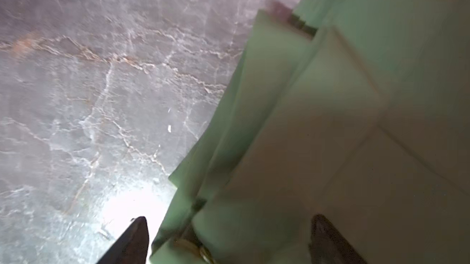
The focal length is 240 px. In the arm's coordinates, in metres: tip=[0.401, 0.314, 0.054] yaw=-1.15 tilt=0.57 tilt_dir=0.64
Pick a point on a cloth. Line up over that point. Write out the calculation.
Cloth: at (425, 73)
Where the gripper would land: (237, 200)
Offset right in the image ~ 0.082 m
Offset up in the image ~ 0.062 m
Image right, in the arm's axes = (cos(yaw), sin(yaw)) = (cos(-1.15), sin(-1.15)) = (0.408, -0.913)
Image up, in the arm's axes = (-sin(yaw), cos(yaw)) = (0.913, 0.408)
Move = offset right * image right + offset up * image up = 0.082 * (0.408, -0.913) + 0.062 * (0.913, 0.408) = (0.090, -0.050) m
Goal = tip + move = (0.401, 0.314) + (0.090, -0.050) = (0.491, 0.264) m
Distance to move = sqrt(0.090**2 + (-0.050)**2) = 0.103 m
Lined up before the move (within 0.02 m)? 0.103 >= 0.02, so no
